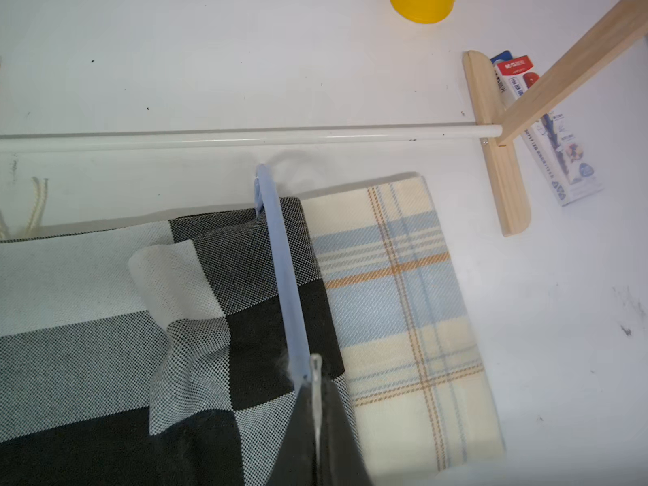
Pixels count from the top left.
**Question:** What's the camera depth reading for the surface at (574, 295)?
a: 6.8 inches
b: 3.9 inches
c: 2.3 inches
d: 11.6 inches
**Answer:** d: 11.6 inches

**Question:** Measure how far the surface at (116, 123) and the surface at (163, 111) are from each other.
a: 1.2 inches
b: 3.5 inches
c: 2.0 inches
**Answer:** c: 2.0 inches

**Question:** Depth estimate for the surface at (135, 221), please.
a: 10.7 inches
b: 17.2 inches
c: 44.6 inches
d: 27.7 inches
**Answer:** a: 10.7 inches

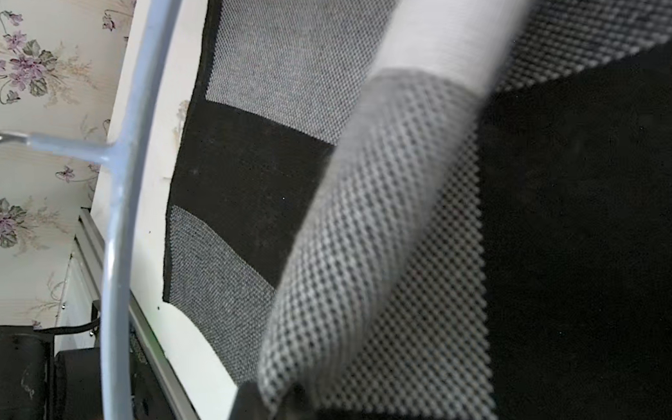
**Question:** What's the camera depth reading for the surface at (317, 383)?
a: 14.9 inches
b: 7.3 inches
c: 3.5 inches
**Answer:** c: 3.5 inches

**Question:** Measure how far the surface at (116, 80) and the surface at (125, 47) are from each other.
a: 4.1 inches
b: 1.8 inches
c: 6.1 inches
d: 2.7 inches
**Answer:** b: 1.8 inches

**Question:** Depth estimate for the surface at (345, 343), please.
a: 1.9 inches
b: 3.7 inches
**Answer:** b: 3.7 inches

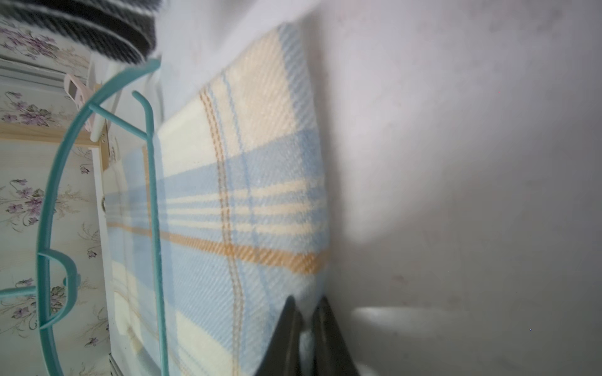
**Question:** What's the camera depth reading for the surface at (409, 325)?
a: 8.5 inches
b: 2.9 inches
c: 4.9 inches
**Answer:** b: 2.9 inches

**Question:** Measure how far the surface at (409, 325) and the surface at (325, 260) are from each other.
a: 0.9 inches
b: 1.4 inches
**Answer:** b: 1.4 inches

**Question:** Depth estimate for the surface at (344, 175), please.
a: 3.3 inches
b: 0.3 inches
c: 0.7 inches
d: 1.5 inches
**Answer:** a: 3.3 inches

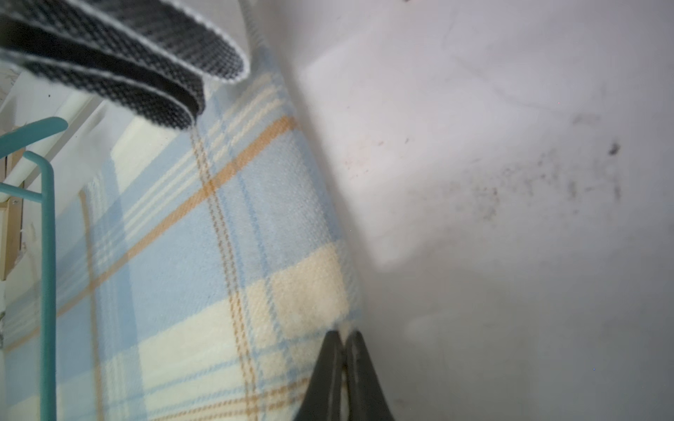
**Question:** What's the camera depth reading for the surface at (495, 132)?
a: 3.3 inches
b: 1.5 inches
**Answer:** a: 3.3 inches

**Question:** Measure how far the surface at (495, 132) and the surface at (591, 194) are from each other.
a: 1.3 inches
b: 0.7 inches
c: 0.4 inches
**Answer:** a: 1.3 inches

**Question:** Depth estimate for the surface at (586, 146), please.
a: 6.3 inches
b: 13.6 inches
c: 2.9 inches
**Answer:** c: 2.9 inches

